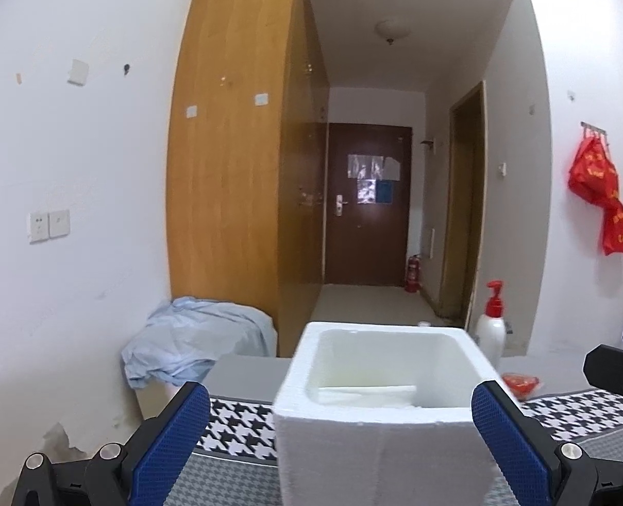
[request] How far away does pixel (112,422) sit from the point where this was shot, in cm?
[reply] 96.3
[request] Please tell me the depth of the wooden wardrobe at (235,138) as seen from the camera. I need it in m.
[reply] 1.394
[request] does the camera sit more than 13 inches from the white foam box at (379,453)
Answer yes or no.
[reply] no
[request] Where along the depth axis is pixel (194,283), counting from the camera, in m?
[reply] 1.532
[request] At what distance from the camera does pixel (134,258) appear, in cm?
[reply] 122.8
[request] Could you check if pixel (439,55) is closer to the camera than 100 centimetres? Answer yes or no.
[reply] no
